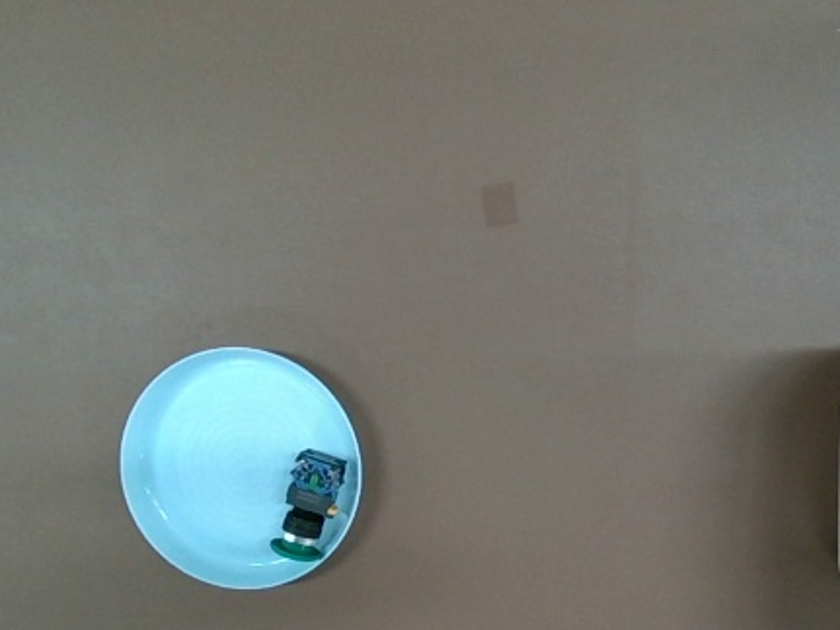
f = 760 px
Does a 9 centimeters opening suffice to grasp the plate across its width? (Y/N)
N
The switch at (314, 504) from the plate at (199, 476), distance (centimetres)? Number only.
10.4
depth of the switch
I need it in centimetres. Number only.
55.0
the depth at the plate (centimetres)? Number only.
58.4
